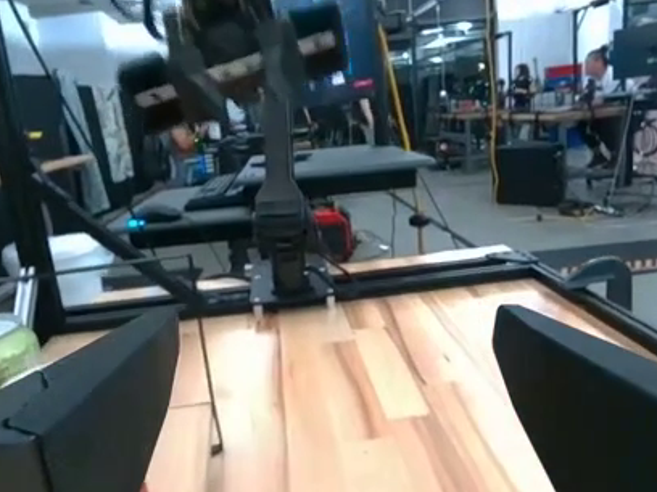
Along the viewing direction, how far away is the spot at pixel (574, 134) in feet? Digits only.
17
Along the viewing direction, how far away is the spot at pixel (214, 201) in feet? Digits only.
4
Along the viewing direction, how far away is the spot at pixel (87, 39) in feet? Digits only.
17
